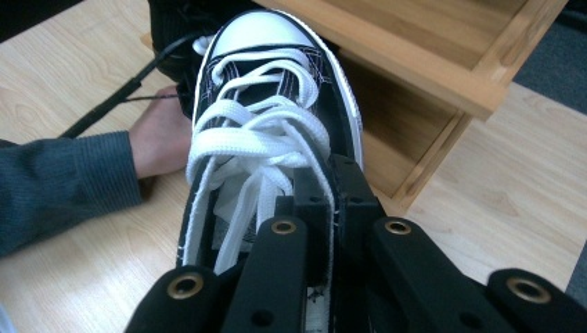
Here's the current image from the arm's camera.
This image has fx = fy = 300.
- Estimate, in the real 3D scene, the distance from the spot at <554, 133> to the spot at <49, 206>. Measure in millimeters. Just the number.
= 557
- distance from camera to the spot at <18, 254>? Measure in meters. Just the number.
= 0.318
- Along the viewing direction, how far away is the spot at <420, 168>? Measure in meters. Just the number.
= 0.344
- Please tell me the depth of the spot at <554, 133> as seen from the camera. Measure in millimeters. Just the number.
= 373
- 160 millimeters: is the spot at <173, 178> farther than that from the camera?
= yes
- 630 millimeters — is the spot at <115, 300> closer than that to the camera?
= yes
